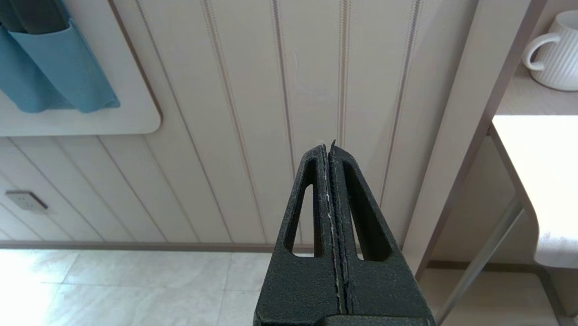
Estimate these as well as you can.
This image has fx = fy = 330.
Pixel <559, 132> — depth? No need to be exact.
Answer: I'd say 18in.
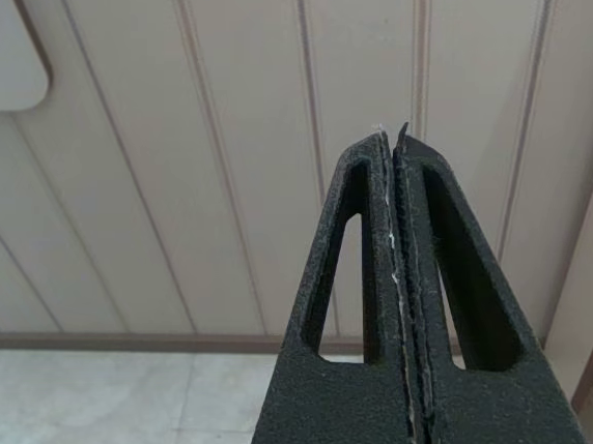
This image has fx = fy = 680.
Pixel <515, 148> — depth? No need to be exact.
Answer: I'd say 31in.
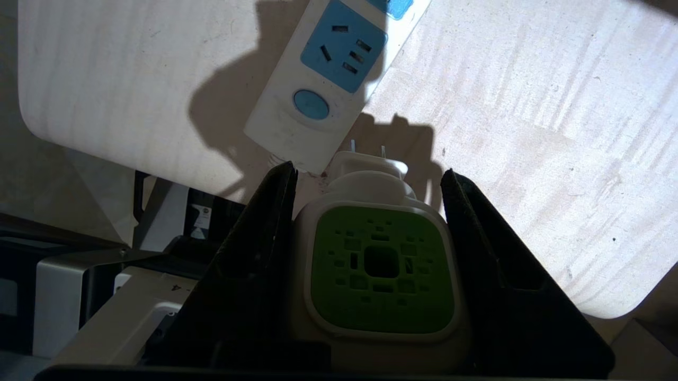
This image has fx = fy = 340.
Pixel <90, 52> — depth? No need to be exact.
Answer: I'd say 8in.
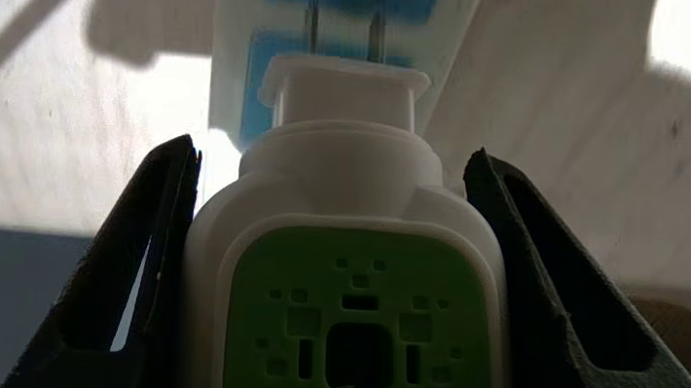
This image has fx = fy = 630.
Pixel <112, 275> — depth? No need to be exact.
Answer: I'd say 3in.
